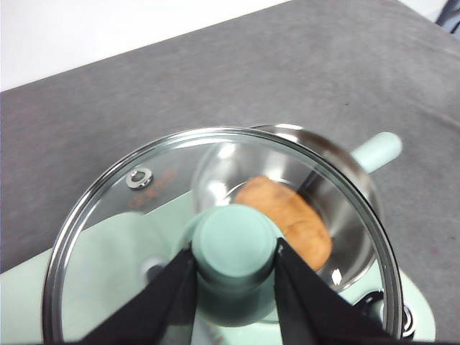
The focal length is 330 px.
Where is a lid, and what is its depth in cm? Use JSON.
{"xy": [210, 187], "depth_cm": 18.0}
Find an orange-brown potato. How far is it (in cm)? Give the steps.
Pixel: (302, 226)
Edge pixels: (248, 181), (330, 252)
Span in pixels = √((330 − 248)² + (252 − 181)²) = 108 px
Physical span ≈ 5.8 cm
Distance from the camera = focal length × physical span ÷ span in pixels = 330 × 5.8 ÷ 108 = 17.7 cm
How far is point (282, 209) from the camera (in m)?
0.184
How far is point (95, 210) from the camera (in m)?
0.158
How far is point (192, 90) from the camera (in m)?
0.516
